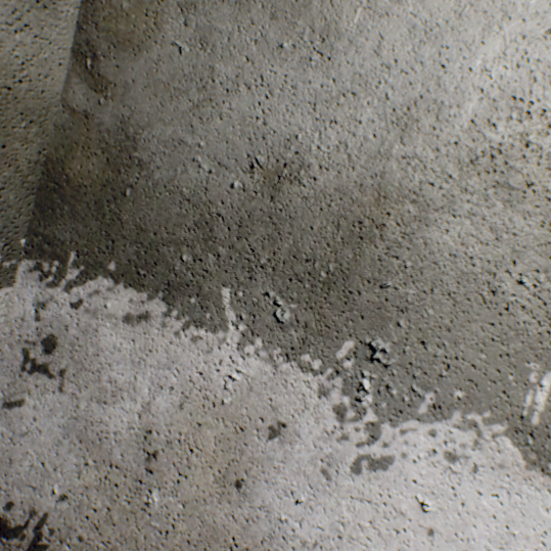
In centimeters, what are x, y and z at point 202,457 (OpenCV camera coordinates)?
(-15, 37, 64)

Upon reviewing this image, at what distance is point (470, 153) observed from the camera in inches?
26.5

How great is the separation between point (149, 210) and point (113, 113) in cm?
22

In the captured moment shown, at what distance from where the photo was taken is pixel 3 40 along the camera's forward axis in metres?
0.56

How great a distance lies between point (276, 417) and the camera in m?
0.64

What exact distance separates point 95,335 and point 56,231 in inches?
9.3

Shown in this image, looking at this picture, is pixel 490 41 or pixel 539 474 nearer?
pixel 539 474

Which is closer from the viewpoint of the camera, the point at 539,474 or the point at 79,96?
the point at 539,474

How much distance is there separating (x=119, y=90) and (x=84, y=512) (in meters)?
0.88

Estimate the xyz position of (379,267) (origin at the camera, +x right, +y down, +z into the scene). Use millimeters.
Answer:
(208, -15, 662)

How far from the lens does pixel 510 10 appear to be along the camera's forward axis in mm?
671

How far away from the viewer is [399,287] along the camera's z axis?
66 cm

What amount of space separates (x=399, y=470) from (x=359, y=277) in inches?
15.1

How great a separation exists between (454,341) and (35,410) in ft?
2.83

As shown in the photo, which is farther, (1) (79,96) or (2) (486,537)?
(1) (79,96)

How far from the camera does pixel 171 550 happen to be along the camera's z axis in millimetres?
620

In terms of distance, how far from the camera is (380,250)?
664 mm

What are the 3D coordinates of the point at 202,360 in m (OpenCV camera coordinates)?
(-0.15, 0.17, 0.66)

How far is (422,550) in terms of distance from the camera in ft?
2.02

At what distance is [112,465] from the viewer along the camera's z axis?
0.64m

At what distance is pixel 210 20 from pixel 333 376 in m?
0.77
